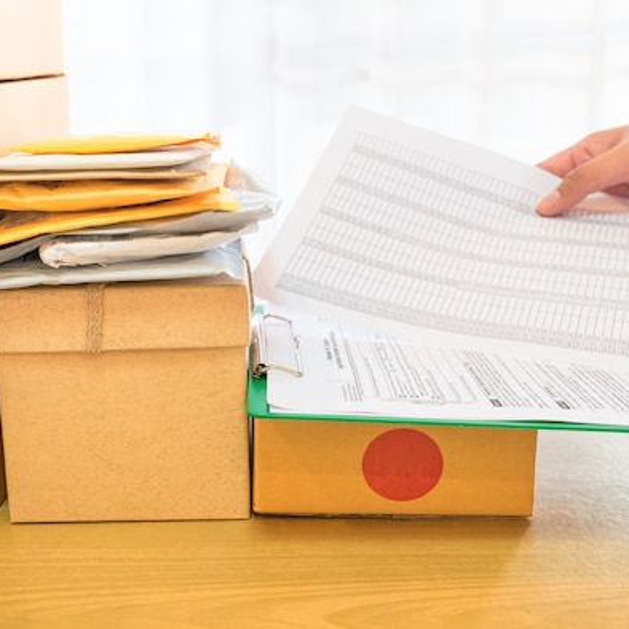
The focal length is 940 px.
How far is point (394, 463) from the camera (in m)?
0.630
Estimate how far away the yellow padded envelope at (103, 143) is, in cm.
63.2
